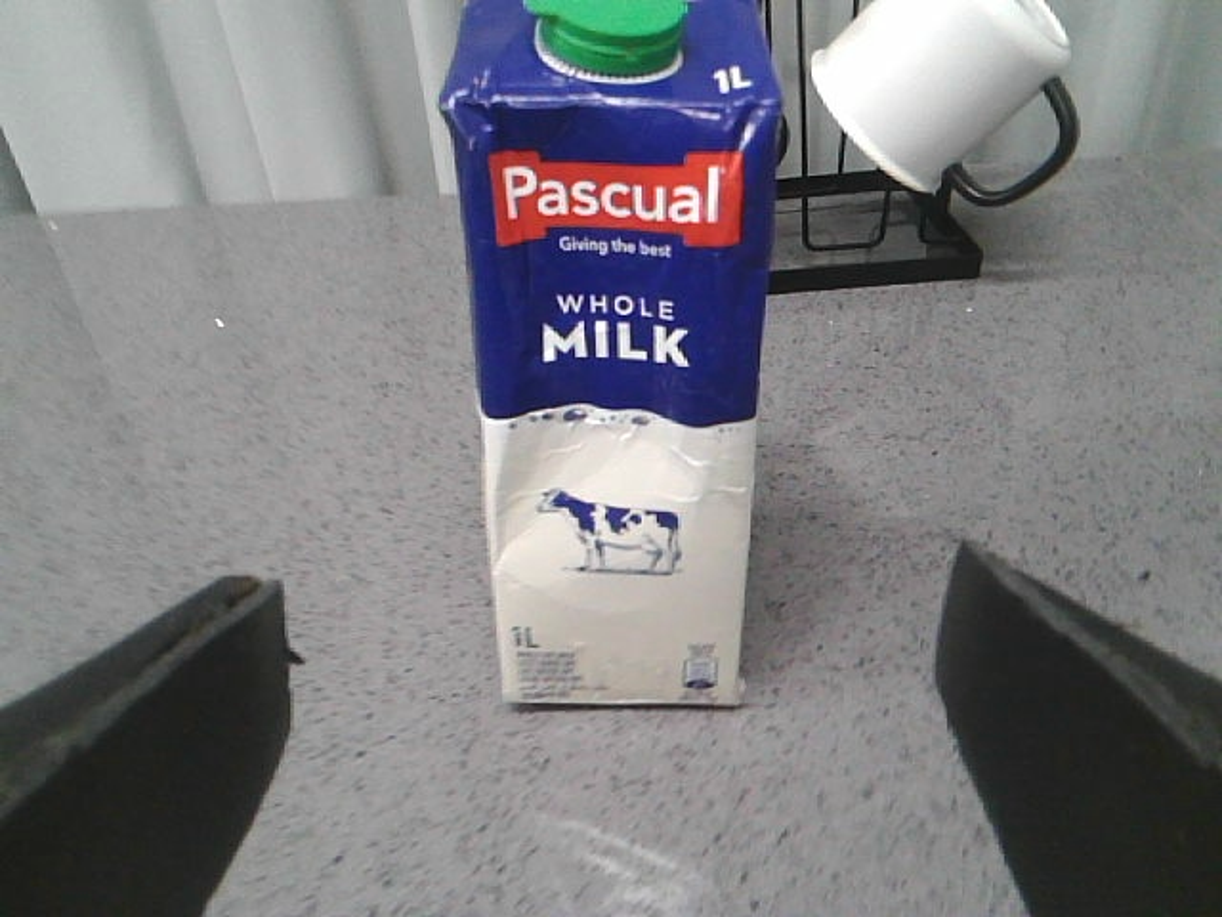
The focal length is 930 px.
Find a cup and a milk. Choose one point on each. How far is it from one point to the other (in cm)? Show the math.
Cup: at (923, 77), depth ≈ 42.5 cm
Milk: at (617, 195), depth ≈ 20.2 cm
Difference in the image plane ≈ 17.4 cm
Depth difference = 42.5 − 20.2 = 22.3 cm
Distance = √(difference in the image plane² + depth difference²) = √(17.4² + 22.3²) = 28.3 cm
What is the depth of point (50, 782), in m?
0.062
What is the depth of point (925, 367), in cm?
44.8
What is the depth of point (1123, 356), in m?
0.446
